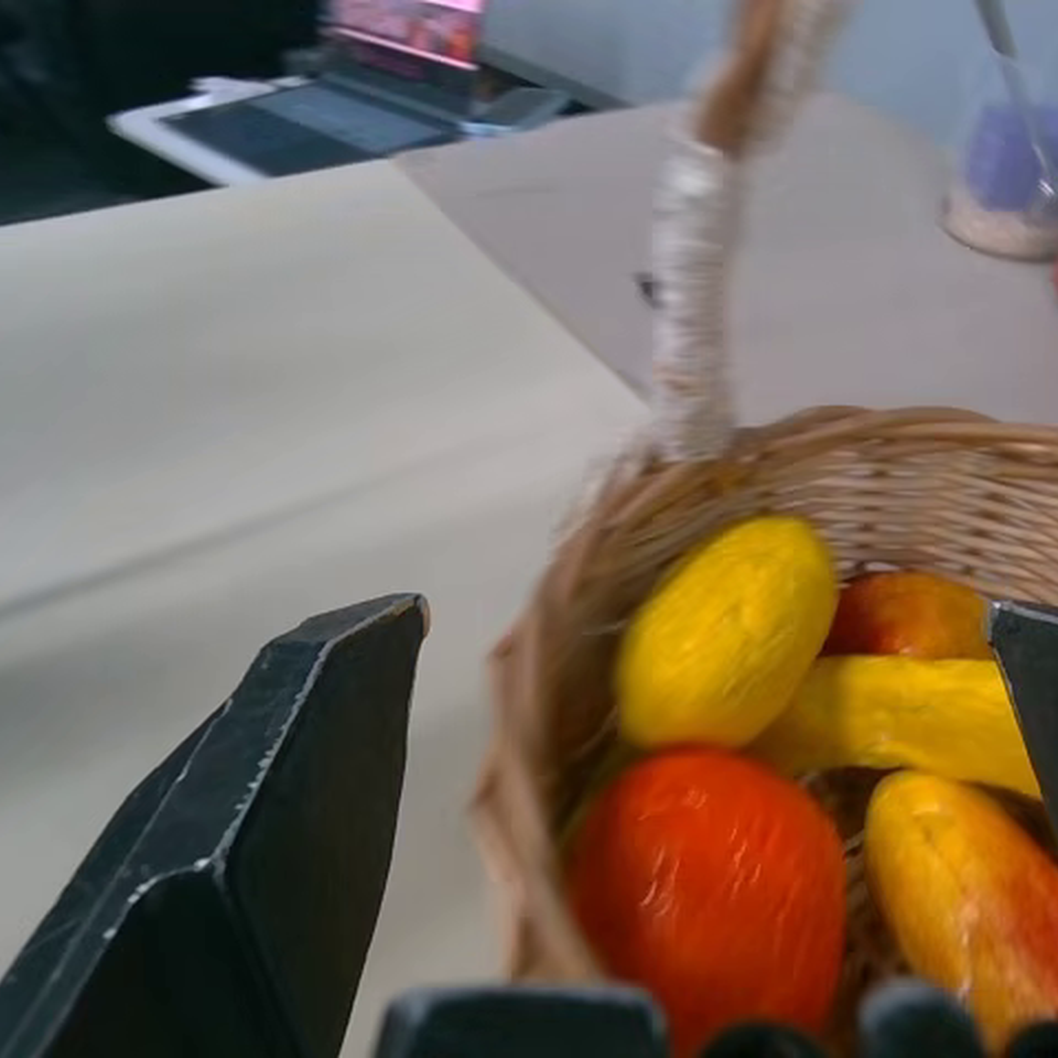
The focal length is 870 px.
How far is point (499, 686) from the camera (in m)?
0.173
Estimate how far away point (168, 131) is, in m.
1.035
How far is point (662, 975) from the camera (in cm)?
16.1
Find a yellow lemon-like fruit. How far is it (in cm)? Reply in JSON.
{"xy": [724, 627], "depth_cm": 20.8}
